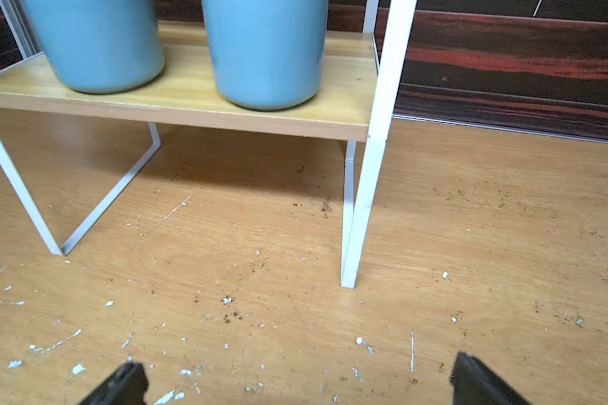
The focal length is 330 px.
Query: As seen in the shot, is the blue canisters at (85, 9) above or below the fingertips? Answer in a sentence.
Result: The blue canisters at (85, 9) appears above the fingertips in the shot.
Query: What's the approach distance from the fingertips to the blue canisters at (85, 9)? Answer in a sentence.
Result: The fingertips would draw even with the blue canisters at (85, 9) after a forward move of 0.156 m.
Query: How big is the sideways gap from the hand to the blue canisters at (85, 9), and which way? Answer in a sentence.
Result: Relative to the jaws, the side-to-side position of the blue canisters at (85, 9) is 0.125 m left.
